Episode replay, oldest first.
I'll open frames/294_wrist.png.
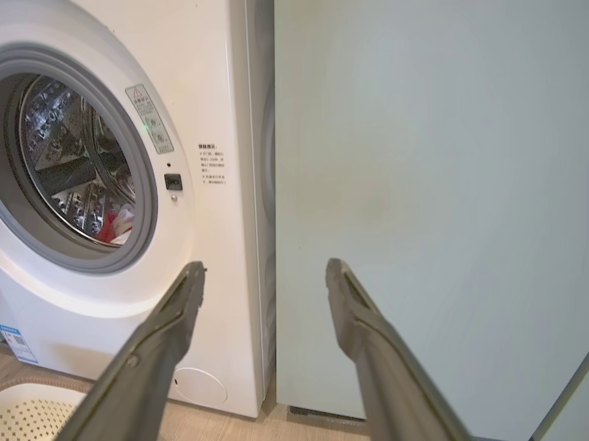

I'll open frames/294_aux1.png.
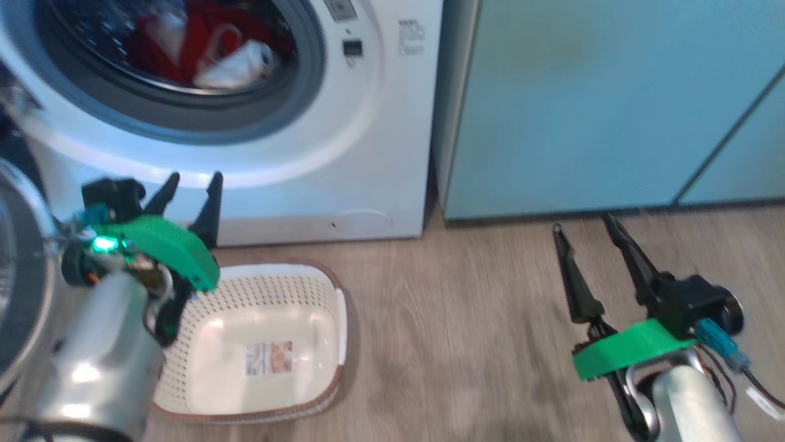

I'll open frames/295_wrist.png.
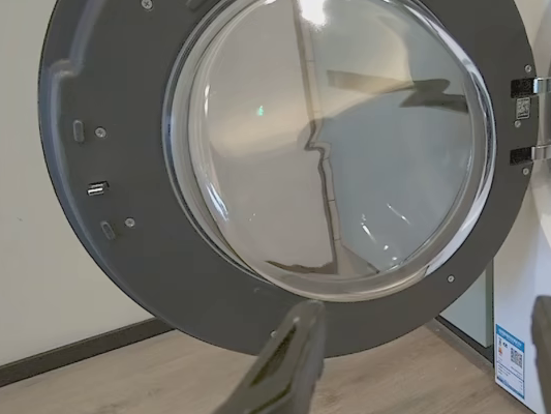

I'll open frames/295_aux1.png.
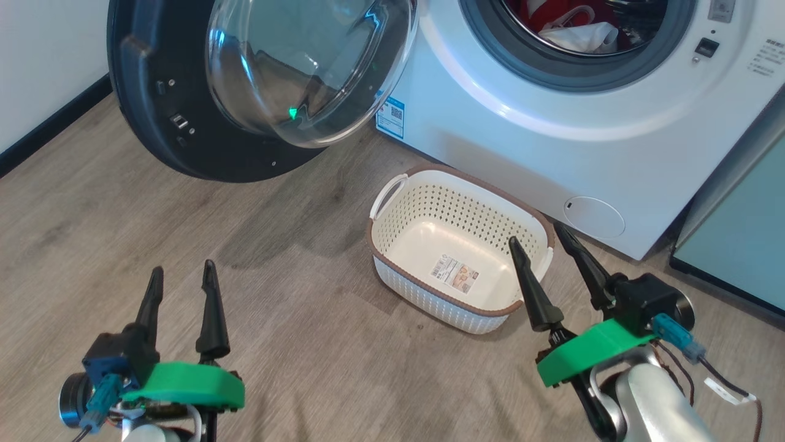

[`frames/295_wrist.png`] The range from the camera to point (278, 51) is 439 mm.
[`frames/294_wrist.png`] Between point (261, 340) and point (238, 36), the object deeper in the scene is point (261, 340).
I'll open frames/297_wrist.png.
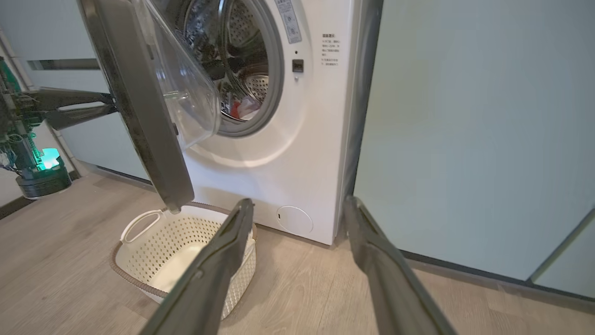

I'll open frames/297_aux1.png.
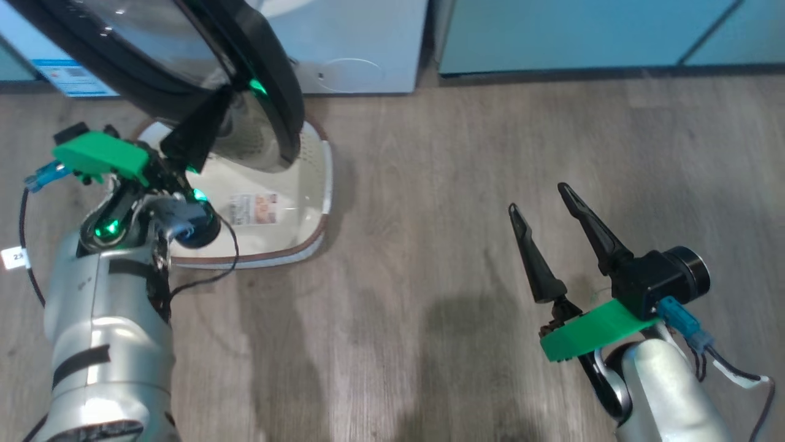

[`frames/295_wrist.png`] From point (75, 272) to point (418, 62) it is 943 mm.
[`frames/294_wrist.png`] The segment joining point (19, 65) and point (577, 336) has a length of 791 mm.
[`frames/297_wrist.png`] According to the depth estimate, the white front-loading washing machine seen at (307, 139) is 479 mm from the camera.
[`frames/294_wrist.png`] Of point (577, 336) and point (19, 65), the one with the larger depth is point (577, 336).
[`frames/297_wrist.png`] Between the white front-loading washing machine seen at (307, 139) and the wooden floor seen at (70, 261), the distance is 792 mm.
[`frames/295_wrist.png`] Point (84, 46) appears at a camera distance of 428 mm.
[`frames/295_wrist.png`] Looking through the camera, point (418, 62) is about 449 mm away.
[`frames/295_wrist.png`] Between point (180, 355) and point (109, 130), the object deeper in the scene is point (180, 355).
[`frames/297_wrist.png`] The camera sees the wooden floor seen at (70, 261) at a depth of 640 mm.
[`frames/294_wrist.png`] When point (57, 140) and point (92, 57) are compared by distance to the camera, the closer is point (92, 57).
